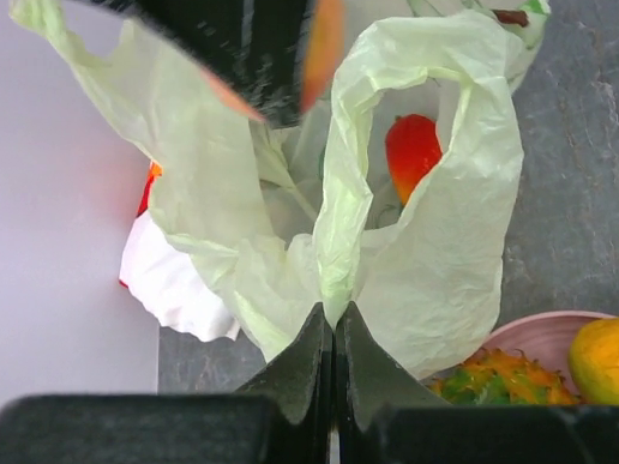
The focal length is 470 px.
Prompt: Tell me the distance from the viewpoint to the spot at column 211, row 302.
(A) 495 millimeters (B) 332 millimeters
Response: (A) 495 millimeters

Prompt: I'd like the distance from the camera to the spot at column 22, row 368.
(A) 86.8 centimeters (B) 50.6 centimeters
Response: (B) 50.6 centimeters

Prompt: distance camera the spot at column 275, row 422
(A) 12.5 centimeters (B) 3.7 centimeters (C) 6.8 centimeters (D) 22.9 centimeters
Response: (B) 3.7 centimeters

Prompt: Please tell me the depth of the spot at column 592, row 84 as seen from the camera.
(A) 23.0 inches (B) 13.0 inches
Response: (B) 13.0 inches

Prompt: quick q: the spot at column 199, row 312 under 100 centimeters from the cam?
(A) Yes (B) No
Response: (A) Yes

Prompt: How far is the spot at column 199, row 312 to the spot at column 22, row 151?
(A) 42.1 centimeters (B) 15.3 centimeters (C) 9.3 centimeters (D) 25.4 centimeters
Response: (D) 25.4 centimeters

